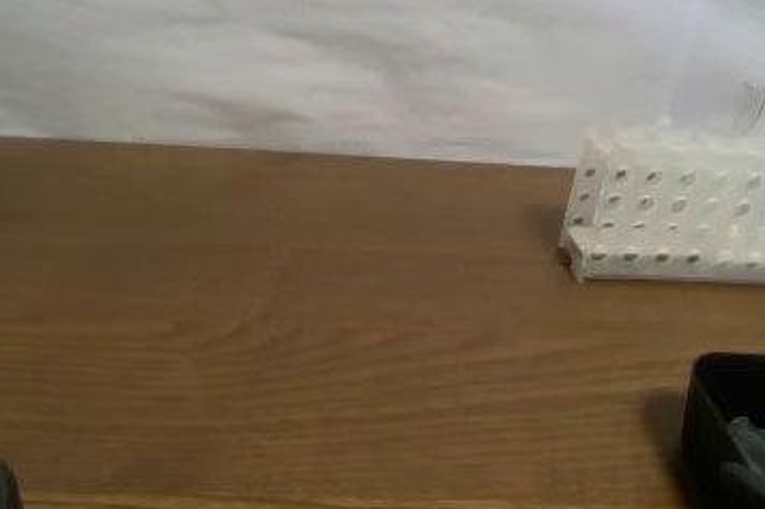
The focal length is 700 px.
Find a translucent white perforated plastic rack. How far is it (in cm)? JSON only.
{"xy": [701, 207], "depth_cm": 45.5}
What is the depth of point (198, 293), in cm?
43.4
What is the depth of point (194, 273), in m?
0.45
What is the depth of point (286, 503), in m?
0.30
